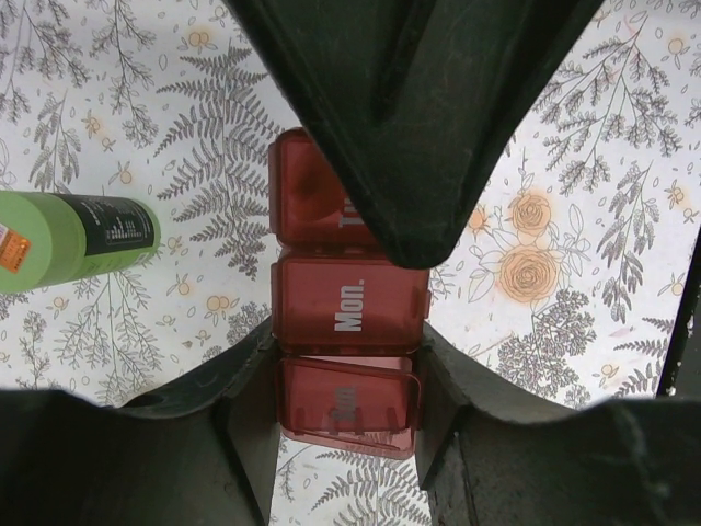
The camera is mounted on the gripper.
Input: The gripper must shift which way to line up with the bright green cylindrical bottle at [59, 238], left or right?
Output: To center on the bright green cylindrical bottle at [59, 238], the arm must translate left.
Input: How far is the bright green cylindrical bottle at [59, 238] beyond where the jaws currently end, along the gripper axis? Give it in inches.
Output: Looking down the gripper's axis, the fingertips are behind the bright green cylindrical bottle at [59, 238] by 2.4 in.
Input: How big is the gap between the gripper tips and the red pill box at [352, 304]? Give it in inches.
Output: The straight-line distance between the gripper tips and the red pill box at [352, 304] is 1.7 in.
